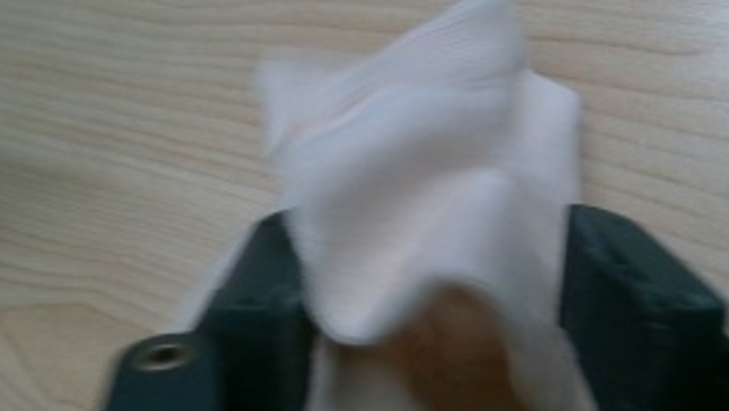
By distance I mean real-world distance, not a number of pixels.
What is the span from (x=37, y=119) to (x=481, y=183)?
16.2 cm

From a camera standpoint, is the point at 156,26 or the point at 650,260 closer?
the point at 650,260

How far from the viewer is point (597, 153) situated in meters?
0.144

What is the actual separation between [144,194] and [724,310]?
0.147 metres

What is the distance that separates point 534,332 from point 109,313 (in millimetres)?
106

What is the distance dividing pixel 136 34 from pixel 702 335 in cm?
20.3

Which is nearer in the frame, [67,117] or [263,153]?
[263,153]

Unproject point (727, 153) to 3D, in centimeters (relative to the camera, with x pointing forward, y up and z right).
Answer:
(13.7, 1.2, 8.5)

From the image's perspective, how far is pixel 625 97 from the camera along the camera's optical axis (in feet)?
0.498

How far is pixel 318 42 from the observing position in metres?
0.190

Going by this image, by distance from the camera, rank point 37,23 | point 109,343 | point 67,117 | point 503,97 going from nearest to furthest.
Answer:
point 503,97, point 109,343, point 67,117, point 37,23

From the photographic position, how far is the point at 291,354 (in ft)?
0.232

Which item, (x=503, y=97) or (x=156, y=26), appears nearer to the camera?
(x=503, y=97)

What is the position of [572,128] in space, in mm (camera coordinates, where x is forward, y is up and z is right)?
(145, 19, 51)

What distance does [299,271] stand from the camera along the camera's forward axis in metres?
0.080

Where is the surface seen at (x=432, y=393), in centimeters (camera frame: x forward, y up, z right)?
(10.2, -3.2, 1.2)

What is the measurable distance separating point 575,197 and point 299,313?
0.073 meters

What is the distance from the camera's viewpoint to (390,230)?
0.096 meters

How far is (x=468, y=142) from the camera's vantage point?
0.346 feet

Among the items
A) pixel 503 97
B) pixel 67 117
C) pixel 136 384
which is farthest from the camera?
pixel 67 117

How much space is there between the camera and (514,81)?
136 mm

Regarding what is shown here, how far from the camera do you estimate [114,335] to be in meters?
0.146

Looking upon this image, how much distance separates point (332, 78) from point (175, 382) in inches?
4.94
